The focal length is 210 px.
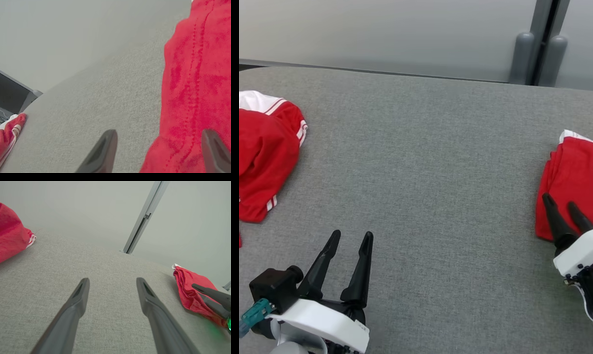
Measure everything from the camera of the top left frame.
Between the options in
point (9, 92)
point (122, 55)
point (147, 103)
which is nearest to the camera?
point (147, 103)

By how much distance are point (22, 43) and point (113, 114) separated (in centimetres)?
76.4

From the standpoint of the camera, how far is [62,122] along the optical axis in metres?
0.301

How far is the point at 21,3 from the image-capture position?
736 millimetres

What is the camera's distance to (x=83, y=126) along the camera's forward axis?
0.806 ft

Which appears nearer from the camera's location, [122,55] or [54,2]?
[122,55]

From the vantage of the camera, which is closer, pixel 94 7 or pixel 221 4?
pixel 221 4

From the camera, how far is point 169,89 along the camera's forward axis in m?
0.118

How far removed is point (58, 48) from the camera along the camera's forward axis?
2.783ft

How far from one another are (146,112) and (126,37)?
0.571m

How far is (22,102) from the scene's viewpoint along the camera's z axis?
1977mm

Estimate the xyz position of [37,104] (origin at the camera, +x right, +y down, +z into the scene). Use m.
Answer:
(-0.161, 0.040, 0.478)

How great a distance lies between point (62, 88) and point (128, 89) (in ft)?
0.735

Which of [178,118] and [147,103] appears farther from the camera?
[147,103]

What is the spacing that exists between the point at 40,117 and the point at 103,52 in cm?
45.4

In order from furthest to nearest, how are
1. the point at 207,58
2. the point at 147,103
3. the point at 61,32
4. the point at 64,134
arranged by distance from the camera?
the point at 61,32
the point at 64,134
the point at 147,103
the point at 207,58

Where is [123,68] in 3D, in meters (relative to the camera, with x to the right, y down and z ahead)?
(0.011, -0.022, 0.273)

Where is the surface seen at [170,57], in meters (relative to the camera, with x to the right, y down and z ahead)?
(0.033, -0.017, 0.126)

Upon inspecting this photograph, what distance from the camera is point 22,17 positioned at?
2.556 feet

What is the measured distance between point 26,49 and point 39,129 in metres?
0.611

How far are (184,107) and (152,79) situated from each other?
9.8 centimetres

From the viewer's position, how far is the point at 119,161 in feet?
0.534

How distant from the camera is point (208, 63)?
102mm
